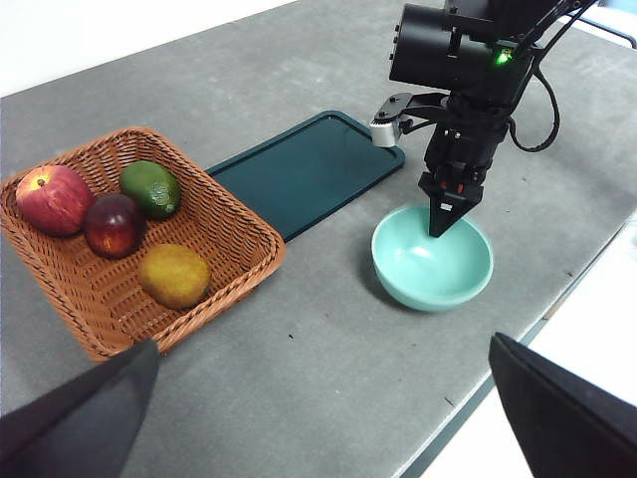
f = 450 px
[request] Which lies at the greater depth: the orange-brown fruit or the mint-green bowl? Reply in plain English.
[reply] Looks like the mint-green bowl.
[request] i wonder if the green fruit at (152, 188) is wider than 7 cm
(yes/no)
[reply] No
[request] What's the z-distance of the red apple from the camera? Reply in plain English.
[reply] The depth is 46.3 cm.
[request] So how long's the green fruit at (152, 188)? Reply in plain English.
[reply] Roughly 7.5 cm.
[request] Please give distance of the green fruit at (152, 188) from the desk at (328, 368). Reply in plain English.
[reply] Roughly 27.2 cm in a straight line.
[request] Of the two, the desk and the black plate, which one is farther back? Reply in plain English.
[reply] Looks like the black plate.
